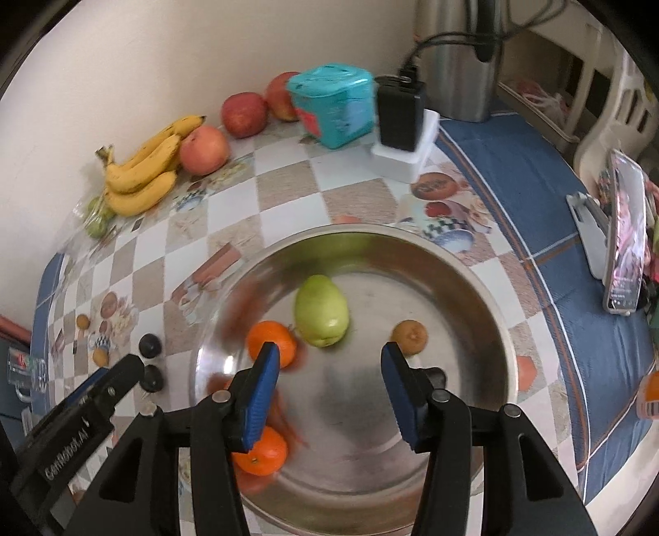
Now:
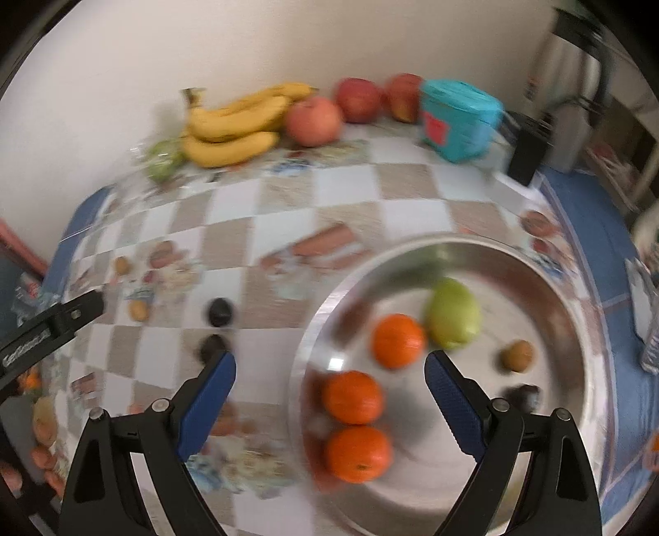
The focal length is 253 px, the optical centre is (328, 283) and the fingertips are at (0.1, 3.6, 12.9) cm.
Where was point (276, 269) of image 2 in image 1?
[184, 299]
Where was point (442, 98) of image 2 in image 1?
[301, 91]
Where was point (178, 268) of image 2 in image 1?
[121, 314]
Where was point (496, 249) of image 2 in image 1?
[362, 232]
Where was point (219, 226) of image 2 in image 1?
[142, 271]
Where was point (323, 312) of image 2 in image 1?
[207, 332]
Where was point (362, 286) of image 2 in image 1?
[232, 301]
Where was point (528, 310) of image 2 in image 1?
[418, 287]
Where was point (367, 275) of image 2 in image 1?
[233, 290]
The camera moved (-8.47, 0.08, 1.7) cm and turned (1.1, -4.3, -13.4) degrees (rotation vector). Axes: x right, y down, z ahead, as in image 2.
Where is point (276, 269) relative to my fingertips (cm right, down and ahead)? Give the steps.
Match in image 1: (184, 299)
Lens distortion: too large to triangulate
Estimated depth ≈ 22.3 cm
Right of the camera = (x − centre x) × depth ÷ focal length = (276 − 328) × 22.3 ÷ 253 = -4.6 cm
Down from the camera = (y − centre y) × depth ÷ focal length = (269 − 283) × 22.3 ÷ 253 = -1.2 cm
Offset = (right, down, depth) − fingertips = (-4.6, -1.2, 22.3) − (0.1, 3.6, 12.9) = (-4.7, -4.8, 9.4) cm
If I closed now, would that point be between the fingertips? no
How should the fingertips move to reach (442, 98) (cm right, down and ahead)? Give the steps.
Match in image 1: (301, 91)
Lens distortion: too large to triangulate
Estimated depth ≈ 19.1 cm
Right of the camera ≈ 12.0 cm
Down from the camera ≈ -19.3 cm
Offset = (right, down, depth) − fingertips = (12.0, -19.3, 19.1) − (0.1, 3.6, 12.9) = (11.9, -22.9, 6.2) cm
If I closed now, would that point be between the fingertips? no
